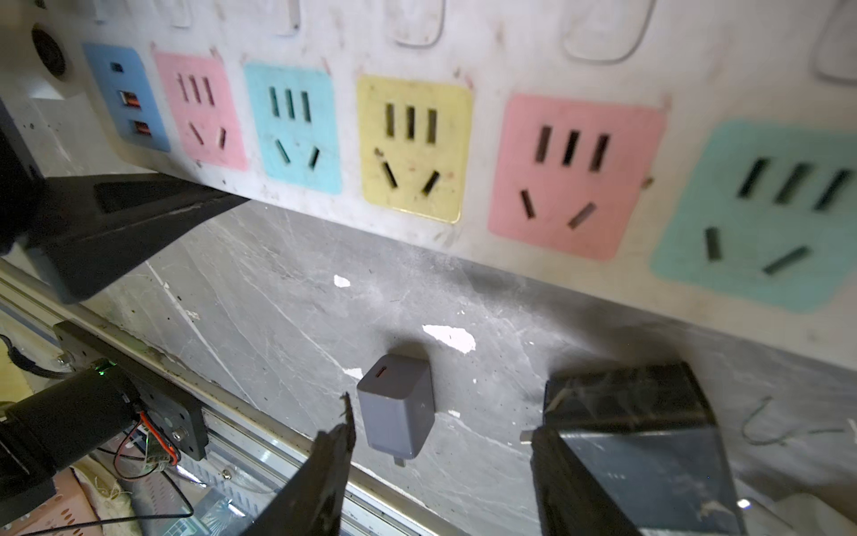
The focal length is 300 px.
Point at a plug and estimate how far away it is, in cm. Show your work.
Location: (396, 408)
Edge pixels: (360, 411), (435, 402)
Apparent size = sqrt((435 - 360)^2 + (411 - 402)^2) = 76 px
True size ≈ 3.7 cm
Depth = focal length * true size / apparent size = 300 * 3.7 / 76 = 14.6 cm
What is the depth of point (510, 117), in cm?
6.9
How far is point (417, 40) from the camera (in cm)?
6.9
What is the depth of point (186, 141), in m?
0.110
